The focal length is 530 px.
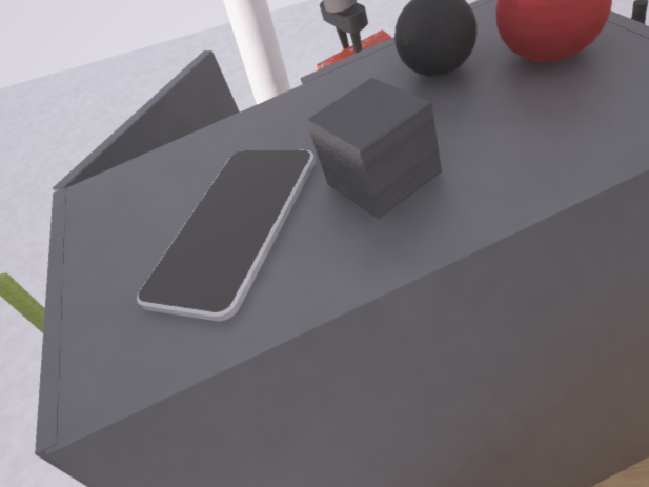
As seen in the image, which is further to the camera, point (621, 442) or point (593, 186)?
point (621, 442)

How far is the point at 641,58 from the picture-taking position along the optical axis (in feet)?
1.300

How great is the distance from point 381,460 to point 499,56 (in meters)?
0.354

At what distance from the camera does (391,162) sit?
1.095 feet

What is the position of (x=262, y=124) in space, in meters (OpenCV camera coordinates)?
(-0.056, -0.107, 0.478)

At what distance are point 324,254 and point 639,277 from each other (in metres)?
0.243

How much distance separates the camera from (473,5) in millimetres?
525

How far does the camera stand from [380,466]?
44.9cm

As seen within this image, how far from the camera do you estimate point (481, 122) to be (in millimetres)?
395

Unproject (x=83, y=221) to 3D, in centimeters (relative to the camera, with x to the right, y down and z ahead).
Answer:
(-20.2, -1.9, 44.8)

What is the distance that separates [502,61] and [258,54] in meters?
0.486

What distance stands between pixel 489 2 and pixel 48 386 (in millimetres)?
503

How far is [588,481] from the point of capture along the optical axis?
0.681 meters

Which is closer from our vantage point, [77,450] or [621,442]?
[77,450]

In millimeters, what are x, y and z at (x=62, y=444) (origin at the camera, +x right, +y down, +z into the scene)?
(-147, 113, 299)

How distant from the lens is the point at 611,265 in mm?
374

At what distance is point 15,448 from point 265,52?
210.4cm

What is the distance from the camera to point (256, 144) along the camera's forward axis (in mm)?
458

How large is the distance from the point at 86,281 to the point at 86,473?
0.136 m

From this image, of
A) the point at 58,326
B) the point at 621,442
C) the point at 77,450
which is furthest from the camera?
the point at 621,442

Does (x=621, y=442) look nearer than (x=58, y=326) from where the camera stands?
No

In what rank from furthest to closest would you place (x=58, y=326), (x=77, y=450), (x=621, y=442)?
1. (x=621, y=442)
2. (x=58, y=326)
3. (x=77, y=450)

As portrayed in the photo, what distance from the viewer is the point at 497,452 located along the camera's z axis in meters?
0.517
